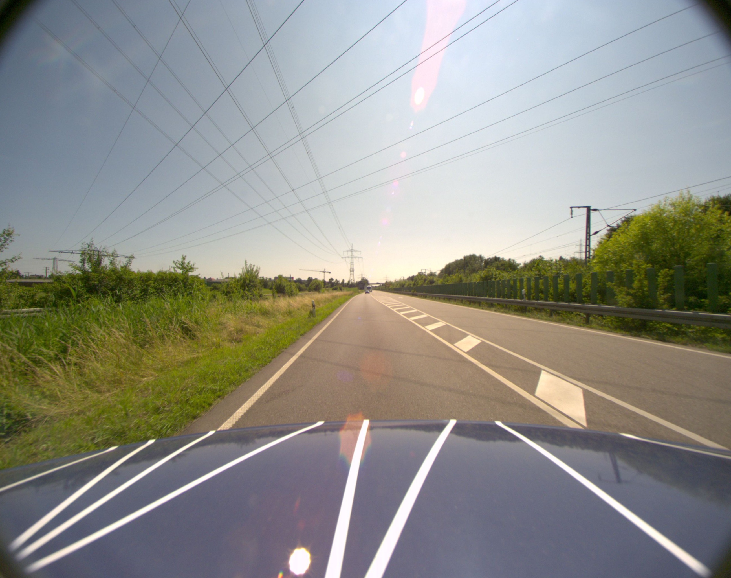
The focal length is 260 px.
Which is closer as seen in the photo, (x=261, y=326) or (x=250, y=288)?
(x=261, y=326)

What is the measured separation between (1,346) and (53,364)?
32.4 inches

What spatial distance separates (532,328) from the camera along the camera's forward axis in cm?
935

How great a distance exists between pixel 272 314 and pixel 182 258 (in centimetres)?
1113

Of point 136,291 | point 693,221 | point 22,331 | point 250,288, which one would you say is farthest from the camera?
point 250,288

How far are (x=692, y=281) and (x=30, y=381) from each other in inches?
671

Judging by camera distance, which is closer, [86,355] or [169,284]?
[86,355]

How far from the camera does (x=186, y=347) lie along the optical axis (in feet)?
24.6

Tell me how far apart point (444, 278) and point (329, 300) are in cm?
1851

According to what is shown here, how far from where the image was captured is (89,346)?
5.39 m

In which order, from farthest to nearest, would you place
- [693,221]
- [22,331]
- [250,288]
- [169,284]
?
[250,288], [169,284], [693,221], [22,331]

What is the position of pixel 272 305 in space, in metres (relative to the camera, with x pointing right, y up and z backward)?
(-5.58, -0.80, -15.11)

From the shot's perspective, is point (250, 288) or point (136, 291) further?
point (250, 288)

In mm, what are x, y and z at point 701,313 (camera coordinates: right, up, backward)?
(10026, -652, -7684)

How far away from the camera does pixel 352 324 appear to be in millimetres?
12213

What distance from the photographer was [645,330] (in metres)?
7.83

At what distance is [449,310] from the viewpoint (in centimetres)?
1738

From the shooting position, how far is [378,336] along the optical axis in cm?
901

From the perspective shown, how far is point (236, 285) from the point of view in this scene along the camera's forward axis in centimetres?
2697

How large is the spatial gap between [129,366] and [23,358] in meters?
1.47

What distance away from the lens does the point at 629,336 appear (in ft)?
25.2

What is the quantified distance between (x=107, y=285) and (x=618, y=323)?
2260 centimetres

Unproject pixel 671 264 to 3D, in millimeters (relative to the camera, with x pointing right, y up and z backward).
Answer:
(11279, 1018, -9518)
